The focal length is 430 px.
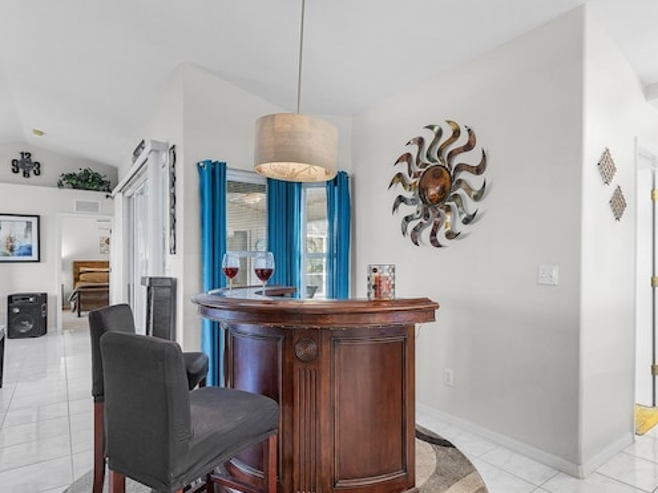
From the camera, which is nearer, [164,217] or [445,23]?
[445,23]

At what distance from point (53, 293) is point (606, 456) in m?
8.22

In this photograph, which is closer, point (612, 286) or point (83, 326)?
point (612, 286)

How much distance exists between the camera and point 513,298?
2799mm

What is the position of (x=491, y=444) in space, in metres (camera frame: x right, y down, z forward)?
(1.14, 1.39, 2.86)

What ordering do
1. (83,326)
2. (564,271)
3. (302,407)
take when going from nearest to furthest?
(302,407)
(564,271)
(83,326)

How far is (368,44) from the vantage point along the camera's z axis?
10.6ft

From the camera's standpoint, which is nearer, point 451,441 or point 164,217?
point 451,441

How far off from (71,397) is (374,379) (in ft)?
11.4

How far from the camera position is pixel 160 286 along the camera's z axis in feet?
12.5

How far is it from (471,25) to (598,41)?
80 cm

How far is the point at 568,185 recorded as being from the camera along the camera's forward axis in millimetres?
2506

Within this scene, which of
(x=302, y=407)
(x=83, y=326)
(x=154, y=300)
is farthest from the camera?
(x=83, y=326)

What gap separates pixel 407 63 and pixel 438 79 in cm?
30

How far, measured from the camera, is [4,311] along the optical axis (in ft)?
23.9

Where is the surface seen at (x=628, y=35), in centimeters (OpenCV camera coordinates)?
(190, -134, 258)

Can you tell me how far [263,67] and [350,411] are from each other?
9.69 feet

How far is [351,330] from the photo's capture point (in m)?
1.90

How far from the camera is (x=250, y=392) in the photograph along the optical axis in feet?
6.35

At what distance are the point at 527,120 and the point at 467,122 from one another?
0.52m

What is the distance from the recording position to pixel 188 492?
2069 millimetres

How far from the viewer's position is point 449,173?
130 inches

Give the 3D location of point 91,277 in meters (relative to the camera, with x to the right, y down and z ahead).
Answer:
(-5.63, 0.74, 10.69)
